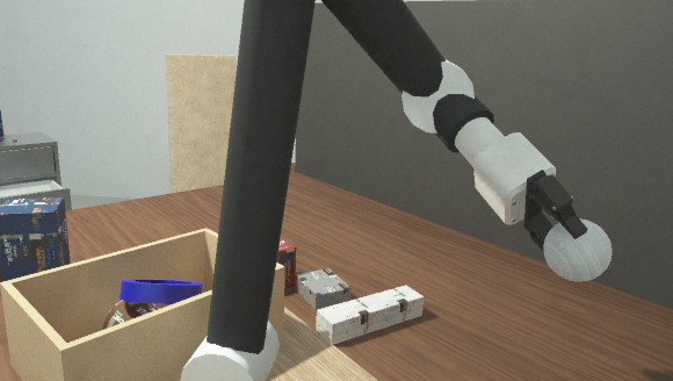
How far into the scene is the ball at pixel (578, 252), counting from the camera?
That's 0.438 m.
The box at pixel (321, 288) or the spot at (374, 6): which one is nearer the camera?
It's the spot at (374, 6).
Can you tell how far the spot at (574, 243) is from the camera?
Depth: 0.440 m.
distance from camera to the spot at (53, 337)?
Close to 0.552 m.
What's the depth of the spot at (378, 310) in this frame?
Roughly 0.802 m from the viewpoint.
